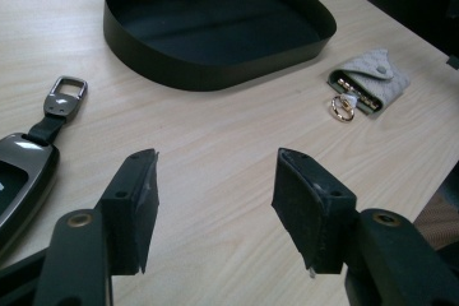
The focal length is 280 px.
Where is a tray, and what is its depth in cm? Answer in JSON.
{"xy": [200, 45], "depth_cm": 28.0}
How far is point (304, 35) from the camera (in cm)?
35.8
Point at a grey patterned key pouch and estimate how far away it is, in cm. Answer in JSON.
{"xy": [367, 78], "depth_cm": 29.3}
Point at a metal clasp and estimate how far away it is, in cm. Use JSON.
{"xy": [63, 103], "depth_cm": 18.5}
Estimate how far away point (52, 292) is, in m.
0.049
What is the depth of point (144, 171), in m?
0.089
